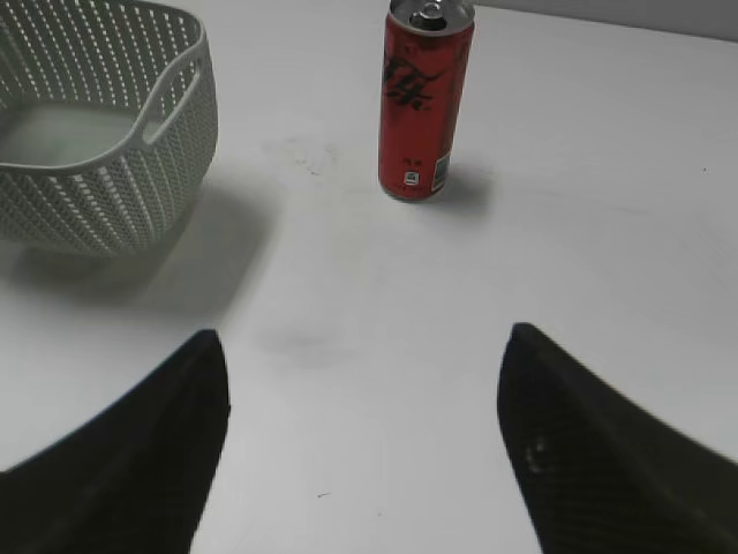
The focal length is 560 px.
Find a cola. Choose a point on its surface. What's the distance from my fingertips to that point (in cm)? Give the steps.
Where the fingertips would meet: at (366, 375), depth ≈ 12.1 cm
Cola: at (426, 103), depth ≈ 36.4 cm
Forward = object depth − fingertip depth = 36.4 − 12.1 = 24.3 cm
Right of the fingertips ≈ 3.6 cm
Down from the fingertips ≈ -12.4 cm
Distance = √(forward² + right² + down²) = √(24.3² + 3.6² + (-12.4)²) = 27.5 cm
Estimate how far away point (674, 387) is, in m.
0.342
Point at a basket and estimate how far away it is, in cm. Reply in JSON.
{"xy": [117, 173], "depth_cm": 28.5}
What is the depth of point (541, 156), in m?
0.473
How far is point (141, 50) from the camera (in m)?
0.379
